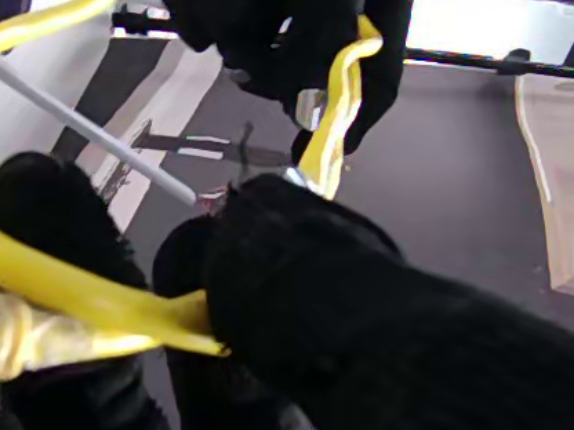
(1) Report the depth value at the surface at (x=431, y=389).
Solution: 6.3 centimeters.
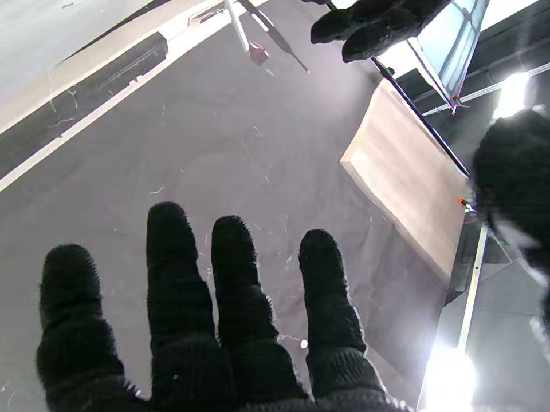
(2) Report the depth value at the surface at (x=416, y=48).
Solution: 157.4 centimeters.
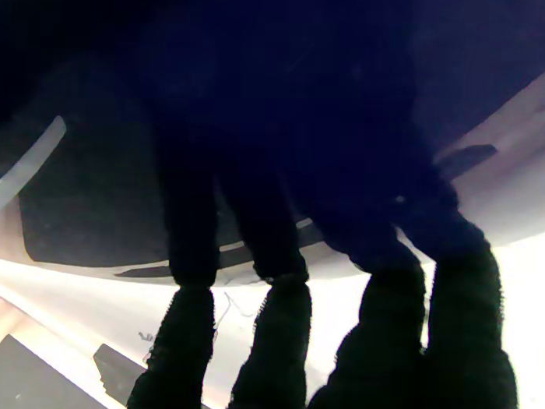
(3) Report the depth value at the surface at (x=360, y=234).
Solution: 10.8 centimeters.
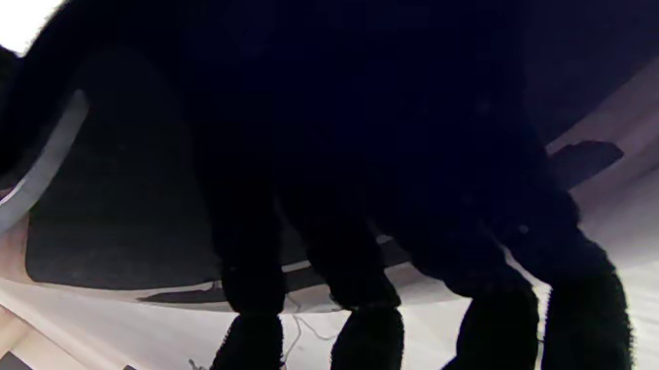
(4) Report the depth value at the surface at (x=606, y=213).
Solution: 11.7 centimeters.
